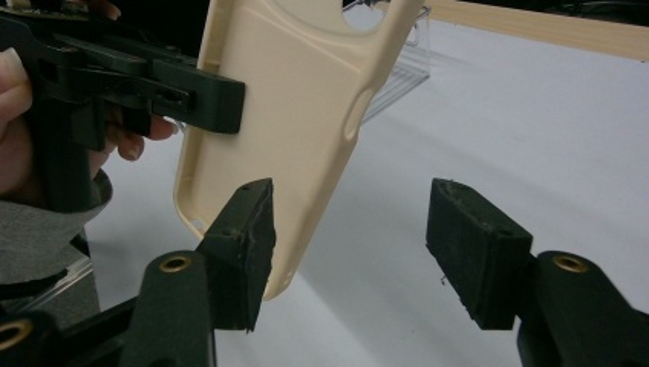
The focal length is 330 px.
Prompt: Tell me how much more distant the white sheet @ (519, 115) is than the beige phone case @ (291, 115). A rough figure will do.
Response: 0.17 m.

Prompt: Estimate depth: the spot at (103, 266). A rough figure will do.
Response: 0.30 m.

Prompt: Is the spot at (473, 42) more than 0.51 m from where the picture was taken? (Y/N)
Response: N.

